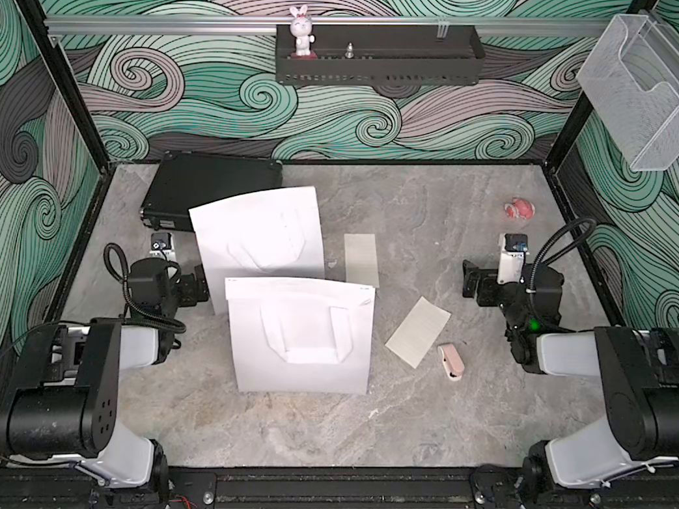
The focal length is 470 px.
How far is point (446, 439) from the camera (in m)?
0.813
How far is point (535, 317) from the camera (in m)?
0.728
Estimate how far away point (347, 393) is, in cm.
85.7
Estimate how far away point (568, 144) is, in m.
1.197
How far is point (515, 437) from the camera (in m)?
0.814
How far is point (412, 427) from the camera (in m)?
0.823
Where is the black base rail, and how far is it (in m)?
(663, 496), 0.756 m
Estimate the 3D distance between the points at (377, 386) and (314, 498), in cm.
21.1
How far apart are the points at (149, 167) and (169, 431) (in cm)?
66.2
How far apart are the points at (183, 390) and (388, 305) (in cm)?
43.0
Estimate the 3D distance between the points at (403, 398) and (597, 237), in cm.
62.5
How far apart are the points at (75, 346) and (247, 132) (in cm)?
77.3
